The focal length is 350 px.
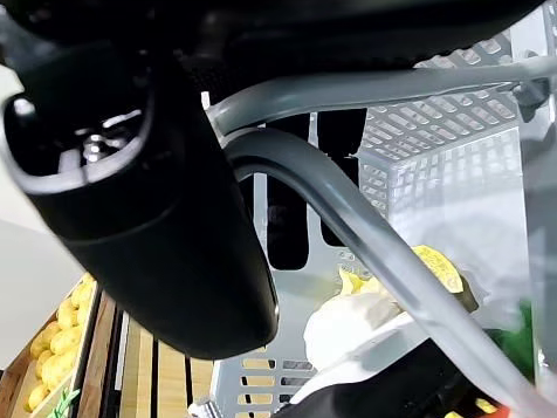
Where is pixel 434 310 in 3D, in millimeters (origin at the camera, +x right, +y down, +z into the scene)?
(43, 28, 101)

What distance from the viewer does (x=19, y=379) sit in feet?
2.770

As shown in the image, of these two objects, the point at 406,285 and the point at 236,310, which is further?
the point at 406,285

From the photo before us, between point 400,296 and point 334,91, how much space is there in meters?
0.058

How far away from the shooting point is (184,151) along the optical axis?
5.3cm

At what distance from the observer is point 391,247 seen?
0.094 metres

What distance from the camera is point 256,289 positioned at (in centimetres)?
7.3

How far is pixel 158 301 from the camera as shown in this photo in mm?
64

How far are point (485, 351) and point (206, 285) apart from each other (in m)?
0.090

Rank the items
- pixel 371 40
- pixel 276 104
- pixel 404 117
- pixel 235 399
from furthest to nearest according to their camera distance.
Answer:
pixel 404 117 > pixel 235 399 > pixel 276 104 > pixel 371 40

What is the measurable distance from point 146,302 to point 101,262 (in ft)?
0.040

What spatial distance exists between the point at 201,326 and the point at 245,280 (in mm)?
13

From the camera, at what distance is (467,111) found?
0.360 m

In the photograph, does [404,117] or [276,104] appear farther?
[404,117]

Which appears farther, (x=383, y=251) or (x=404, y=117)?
(x=404, y=117)

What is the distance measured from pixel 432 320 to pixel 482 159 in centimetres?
32.3

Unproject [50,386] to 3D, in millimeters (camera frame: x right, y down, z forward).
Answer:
(-479, 374, 724)

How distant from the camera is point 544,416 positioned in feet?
0.424

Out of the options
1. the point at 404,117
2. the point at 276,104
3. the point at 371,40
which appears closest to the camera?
the point at 371,40

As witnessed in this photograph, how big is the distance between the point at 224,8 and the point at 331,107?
1.59 inches

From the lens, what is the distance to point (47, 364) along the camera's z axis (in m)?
0.769

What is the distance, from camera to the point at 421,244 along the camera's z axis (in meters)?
0.381

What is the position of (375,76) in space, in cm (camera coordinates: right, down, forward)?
(2.2, -3.0, 8.1)
